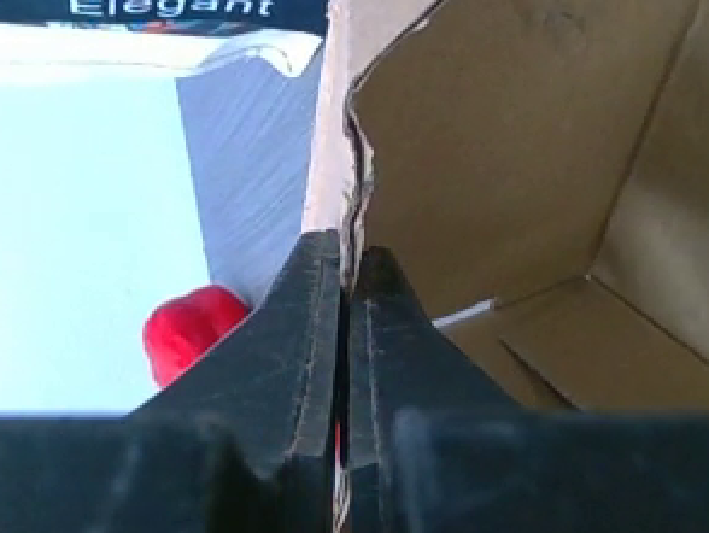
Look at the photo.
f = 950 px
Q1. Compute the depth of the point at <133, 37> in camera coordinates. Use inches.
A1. 16.9 inches.

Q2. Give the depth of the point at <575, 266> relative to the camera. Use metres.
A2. 0.237 metres.

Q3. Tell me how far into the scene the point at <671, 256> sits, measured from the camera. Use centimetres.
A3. 22.5 centimetres.

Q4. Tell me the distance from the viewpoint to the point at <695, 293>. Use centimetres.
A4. 22.2 centimetres.

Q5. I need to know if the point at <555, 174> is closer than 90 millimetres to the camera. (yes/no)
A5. No.

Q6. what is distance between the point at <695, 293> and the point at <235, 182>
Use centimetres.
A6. 45.8 centimetres.

